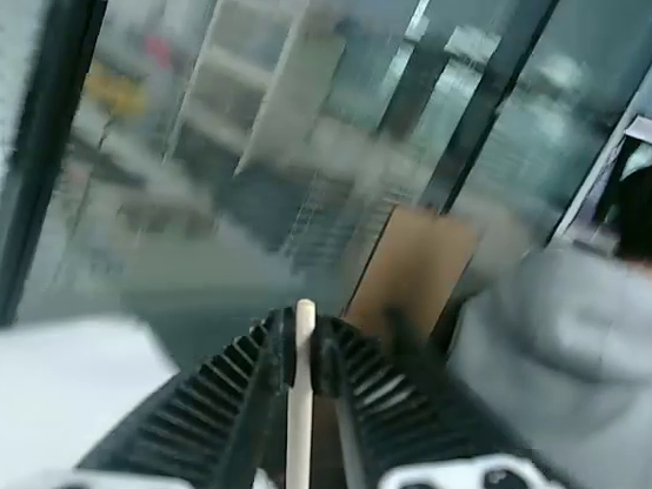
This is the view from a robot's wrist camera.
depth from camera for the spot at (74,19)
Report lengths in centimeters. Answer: around 53.2 cm
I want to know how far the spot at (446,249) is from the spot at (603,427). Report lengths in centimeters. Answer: around 56.4 cm
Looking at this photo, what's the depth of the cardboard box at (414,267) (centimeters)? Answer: around 116.9 cm
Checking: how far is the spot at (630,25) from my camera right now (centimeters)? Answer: around 139.0 cm
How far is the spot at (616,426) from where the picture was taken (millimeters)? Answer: around 709 mm
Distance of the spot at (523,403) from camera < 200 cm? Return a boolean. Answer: true
